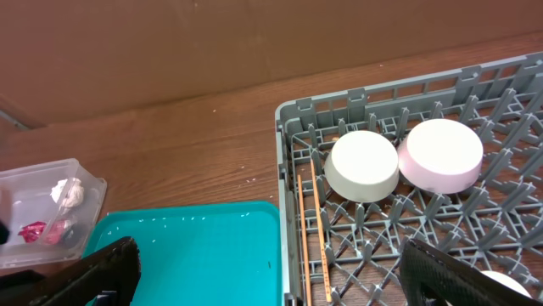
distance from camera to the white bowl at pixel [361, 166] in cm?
Somewhere near 41.1 centimetres.
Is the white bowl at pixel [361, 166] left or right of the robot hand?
Right for the white bowl at pixel [361, 166].
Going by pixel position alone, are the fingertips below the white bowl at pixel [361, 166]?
Yes.
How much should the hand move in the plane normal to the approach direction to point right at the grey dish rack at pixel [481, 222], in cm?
In the gripper frame, pointing the fingers straight at the grey dish rack at pixel [481, 222] calls for a shift of 30.9 centimetres to the right and 18.8 centimetres down.
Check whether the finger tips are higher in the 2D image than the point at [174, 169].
No.
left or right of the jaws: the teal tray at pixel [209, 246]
Left!
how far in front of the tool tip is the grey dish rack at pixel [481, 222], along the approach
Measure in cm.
The grey dish rack at pixel [481, 222] is 25.1 centimetres ahead.
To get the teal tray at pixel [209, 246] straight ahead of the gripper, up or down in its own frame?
To aim directly at the teal tray at pixel [209, 246], the end effector must shift, in its own frame, down.
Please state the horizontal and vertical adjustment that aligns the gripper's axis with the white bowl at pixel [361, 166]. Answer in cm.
To center the white bowl at pixel [361, 166] on the tool axis, the gripper moves 13.5 centimetres to the right and 11.9 centimetres down.
